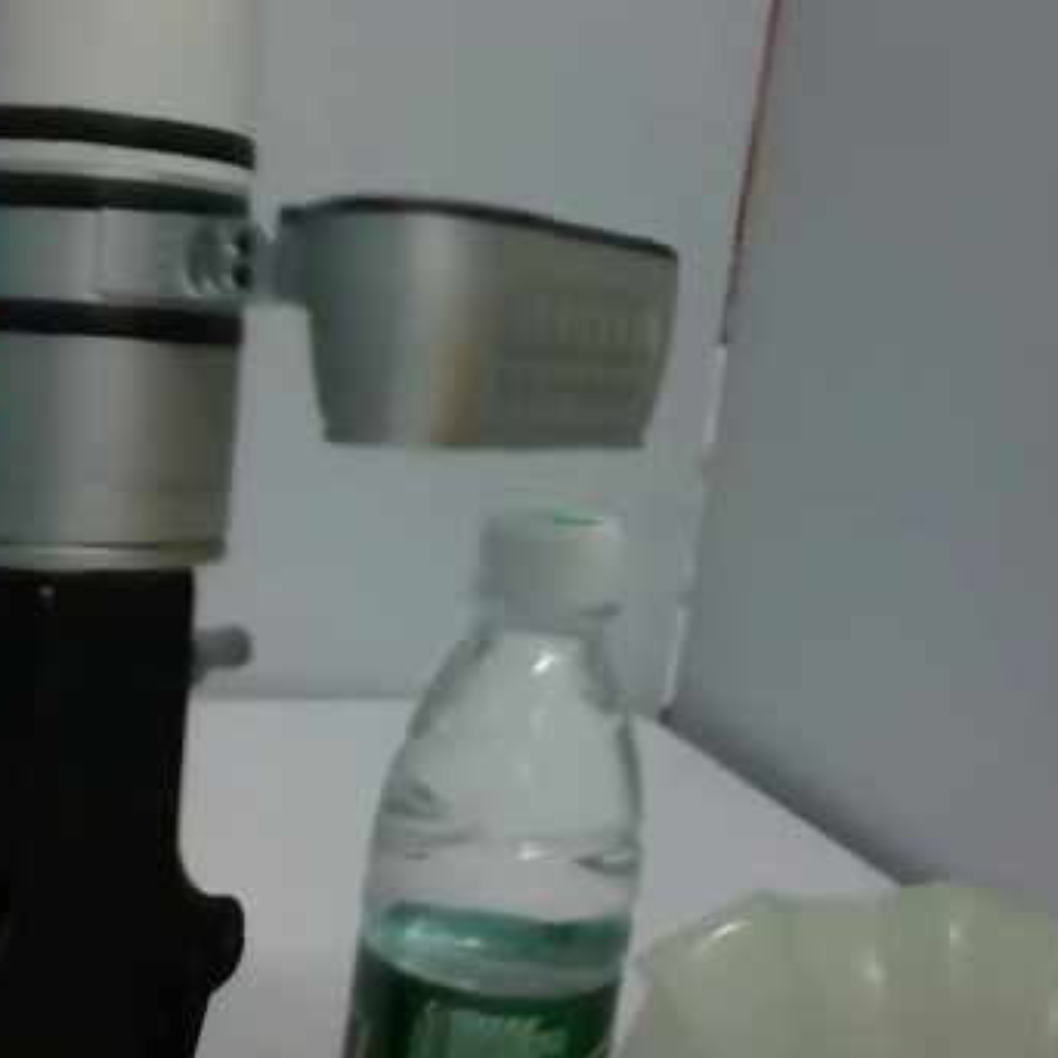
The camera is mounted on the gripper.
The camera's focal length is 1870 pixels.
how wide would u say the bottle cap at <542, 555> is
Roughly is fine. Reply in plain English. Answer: Side to side, the width of the bottle cap at <542, 555> is about 2 cm.
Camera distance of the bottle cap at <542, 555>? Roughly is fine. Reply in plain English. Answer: Measured from the camera, the bottle cap at <542, 555> is 40 cm away.
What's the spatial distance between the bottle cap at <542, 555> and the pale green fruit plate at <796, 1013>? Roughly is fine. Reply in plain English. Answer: The Euclidean distance from the bottle cap at <542, 555> to the pale green fruit plate at <796, 1013> measures 20 cm.
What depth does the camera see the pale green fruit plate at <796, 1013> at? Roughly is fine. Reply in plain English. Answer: The estimated depth of the pale green fruit plate at <796, 1013> from the camera is 52 cm.
